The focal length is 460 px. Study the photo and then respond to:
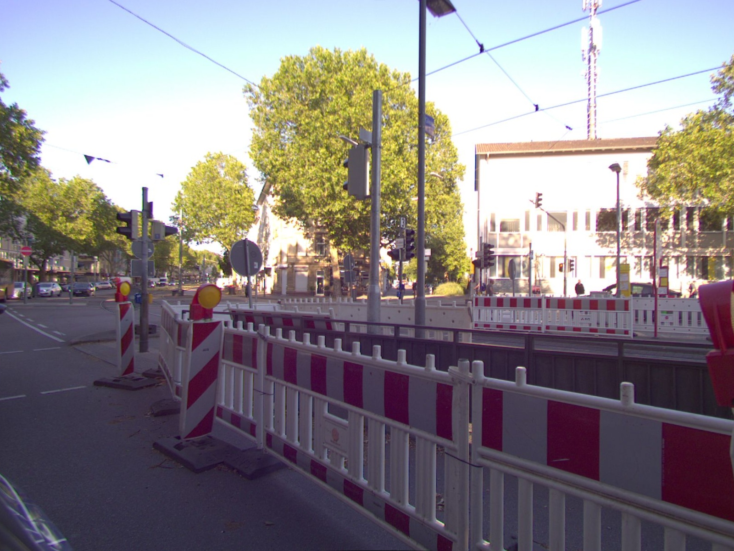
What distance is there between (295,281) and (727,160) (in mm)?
41696

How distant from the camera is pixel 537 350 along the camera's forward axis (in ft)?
33.7

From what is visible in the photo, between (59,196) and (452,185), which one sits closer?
(452,185)

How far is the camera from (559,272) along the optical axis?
37.2 meters

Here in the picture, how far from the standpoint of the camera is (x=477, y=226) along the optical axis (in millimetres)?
43855

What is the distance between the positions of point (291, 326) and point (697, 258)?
39.6 metres

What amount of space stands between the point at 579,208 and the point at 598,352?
29249 millimetres

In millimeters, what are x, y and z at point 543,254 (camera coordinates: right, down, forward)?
(14454, -1686, 37026)

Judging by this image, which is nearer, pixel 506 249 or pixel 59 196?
pixel 506 249

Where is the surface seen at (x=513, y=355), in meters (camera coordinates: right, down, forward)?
(3.12, 1.65, 9.63)

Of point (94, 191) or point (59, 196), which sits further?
point (94, 191)

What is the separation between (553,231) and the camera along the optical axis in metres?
39.5

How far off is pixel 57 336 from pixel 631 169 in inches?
1517

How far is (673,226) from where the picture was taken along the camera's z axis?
35.0 metres

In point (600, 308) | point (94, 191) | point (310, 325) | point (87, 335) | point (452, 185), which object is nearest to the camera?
point (310, 325)

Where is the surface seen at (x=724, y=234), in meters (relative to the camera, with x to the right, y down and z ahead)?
(27.31, -3.06, 34.06)

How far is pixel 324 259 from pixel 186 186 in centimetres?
2255

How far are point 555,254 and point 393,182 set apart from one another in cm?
1451

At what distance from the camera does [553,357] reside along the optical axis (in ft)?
30.4

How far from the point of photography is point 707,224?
3684 cm

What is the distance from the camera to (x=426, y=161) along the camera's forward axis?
4941 millimetres

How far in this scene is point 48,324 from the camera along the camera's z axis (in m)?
16.8

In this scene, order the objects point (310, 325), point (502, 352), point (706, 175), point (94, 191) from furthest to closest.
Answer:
point (94, 191), point (706, 175), point (502, 352), point (310, 325)
